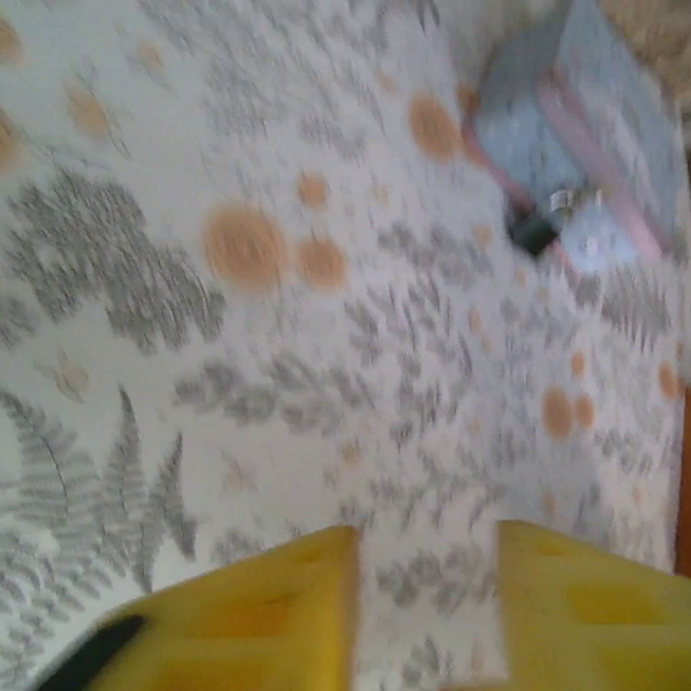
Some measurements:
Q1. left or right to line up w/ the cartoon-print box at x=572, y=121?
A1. Confirmed: right.

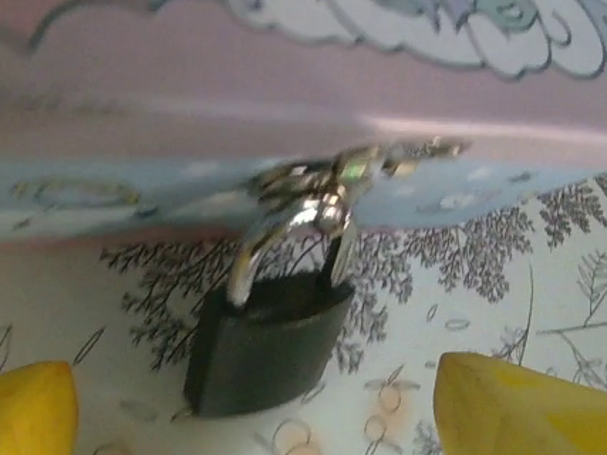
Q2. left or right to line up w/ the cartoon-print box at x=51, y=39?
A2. Confirmed: left.

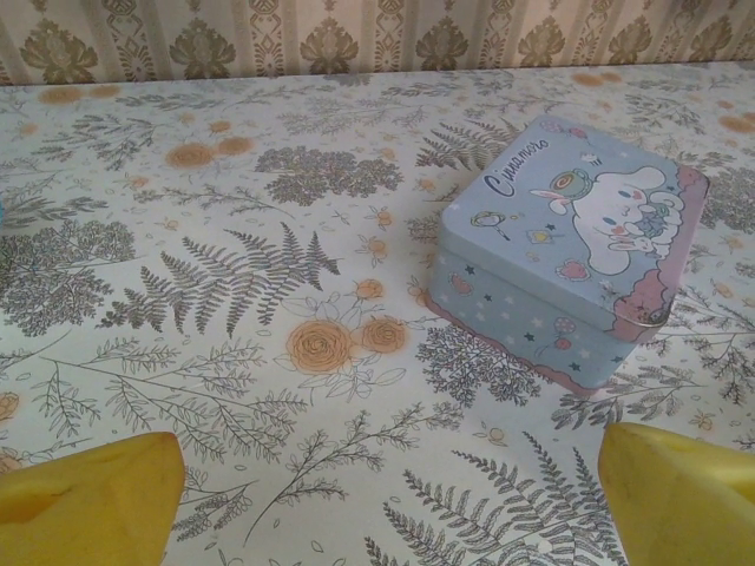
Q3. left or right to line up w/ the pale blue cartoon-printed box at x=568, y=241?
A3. Confirmed: right.

